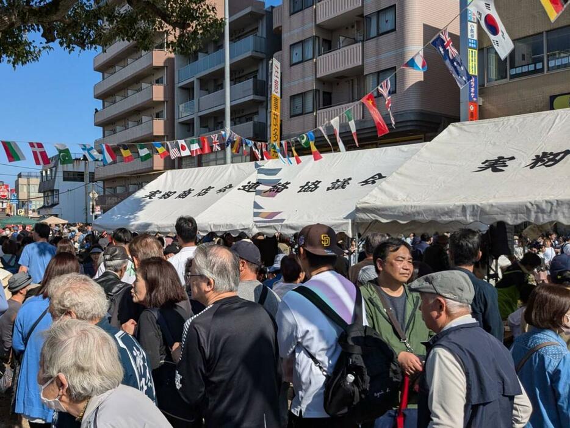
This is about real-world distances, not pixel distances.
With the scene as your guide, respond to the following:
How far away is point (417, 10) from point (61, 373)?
1907 centimetres

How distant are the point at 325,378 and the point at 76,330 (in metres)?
1.35

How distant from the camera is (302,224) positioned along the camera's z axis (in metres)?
8.55

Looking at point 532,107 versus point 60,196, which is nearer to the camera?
point 532,107

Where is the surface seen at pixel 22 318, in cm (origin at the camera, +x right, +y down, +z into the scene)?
(-197, 78, 382)

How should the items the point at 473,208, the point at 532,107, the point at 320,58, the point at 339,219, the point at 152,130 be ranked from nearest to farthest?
the point at 473,208 → the point at 339,219 → the point at 532,107 → the point at 320,58 → the point at 152,130

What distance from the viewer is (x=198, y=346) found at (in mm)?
2531

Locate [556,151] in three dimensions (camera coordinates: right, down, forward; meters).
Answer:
(3.76, -0.86, 7.05)

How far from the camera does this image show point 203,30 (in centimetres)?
1123

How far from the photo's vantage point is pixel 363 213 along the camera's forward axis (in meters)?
7.82

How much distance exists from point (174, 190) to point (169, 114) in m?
22.3

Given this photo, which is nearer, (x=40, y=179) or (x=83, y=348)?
(x=83, y=348)

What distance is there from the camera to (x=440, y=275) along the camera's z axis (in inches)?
98.2

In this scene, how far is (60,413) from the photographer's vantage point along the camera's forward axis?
7.51 ft

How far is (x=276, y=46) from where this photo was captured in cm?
2692

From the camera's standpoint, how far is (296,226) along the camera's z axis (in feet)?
28.4

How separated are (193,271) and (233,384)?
0.64 m

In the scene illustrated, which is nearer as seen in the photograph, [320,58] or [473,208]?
[473,208]

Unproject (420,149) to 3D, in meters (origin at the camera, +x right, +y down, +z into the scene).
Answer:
(2.38, -1.13, 8.95)

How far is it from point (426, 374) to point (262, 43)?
84.8 ft

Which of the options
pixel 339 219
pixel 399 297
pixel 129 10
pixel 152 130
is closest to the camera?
pixel 399 297

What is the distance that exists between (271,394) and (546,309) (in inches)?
66.7

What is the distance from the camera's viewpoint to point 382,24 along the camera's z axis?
63.3 feet
